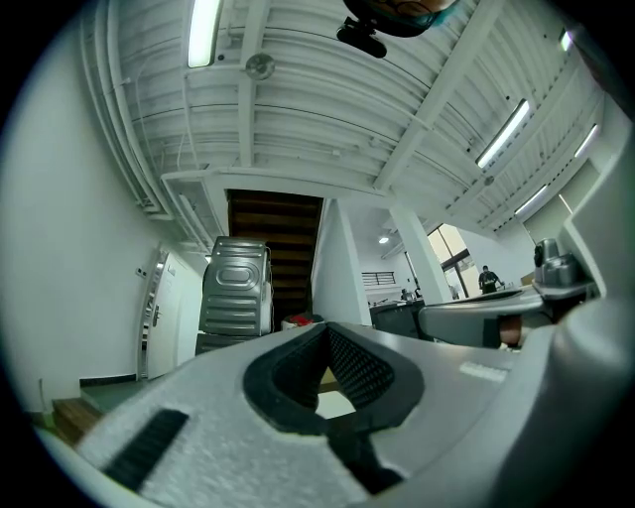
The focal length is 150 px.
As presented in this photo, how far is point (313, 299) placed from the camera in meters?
2.79

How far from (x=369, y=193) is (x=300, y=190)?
34.24 inches

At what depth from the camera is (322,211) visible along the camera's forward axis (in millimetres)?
2129

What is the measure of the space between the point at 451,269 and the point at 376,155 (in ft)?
22.17

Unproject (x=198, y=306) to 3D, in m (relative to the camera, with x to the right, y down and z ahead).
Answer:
(-2.728, 1.237, 2.644)

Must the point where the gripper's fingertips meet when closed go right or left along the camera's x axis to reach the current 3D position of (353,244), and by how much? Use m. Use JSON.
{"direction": "right", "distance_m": 0.322}

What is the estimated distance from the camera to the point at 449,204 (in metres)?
2.32

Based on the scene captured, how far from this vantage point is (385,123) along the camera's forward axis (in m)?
1.21

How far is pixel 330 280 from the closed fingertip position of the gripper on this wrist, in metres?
1.82

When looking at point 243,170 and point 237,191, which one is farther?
point 237,191

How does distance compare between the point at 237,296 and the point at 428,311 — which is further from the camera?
the point at 237,296

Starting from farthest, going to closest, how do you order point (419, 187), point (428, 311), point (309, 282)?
point (309, 282) → point (419, 187) → point (428, 311)

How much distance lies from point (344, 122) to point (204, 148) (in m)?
1.52

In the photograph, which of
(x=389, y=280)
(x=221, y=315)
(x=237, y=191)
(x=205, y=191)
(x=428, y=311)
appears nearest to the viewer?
(x=428, y=311)

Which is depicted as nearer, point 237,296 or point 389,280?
point 237,296

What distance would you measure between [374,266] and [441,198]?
4.82 metres

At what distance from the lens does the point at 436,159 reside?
5.047ft

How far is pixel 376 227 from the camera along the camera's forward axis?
5564 millimetres

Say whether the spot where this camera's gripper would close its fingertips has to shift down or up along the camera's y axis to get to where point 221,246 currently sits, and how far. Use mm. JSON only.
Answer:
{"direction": "up", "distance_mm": 88}

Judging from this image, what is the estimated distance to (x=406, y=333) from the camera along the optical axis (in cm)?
124.3

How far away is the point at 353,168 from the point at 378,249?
19.352ft

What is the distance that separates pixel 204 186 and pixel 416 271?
2608mm

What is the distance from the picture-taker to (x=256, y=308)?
1029 millimetres

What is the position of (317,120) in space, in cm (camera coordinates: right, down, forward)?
(-4.9, -127.9, 119.0)

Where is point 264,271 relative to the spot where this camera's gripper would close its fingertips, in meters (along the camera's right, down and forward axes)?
(-0.493, 0.123, 1.094)

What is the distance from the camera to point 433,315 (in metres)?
0.11

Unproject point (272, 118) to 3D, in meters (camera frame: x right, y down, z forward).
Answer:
(-0.478, -1.274, 1.118)
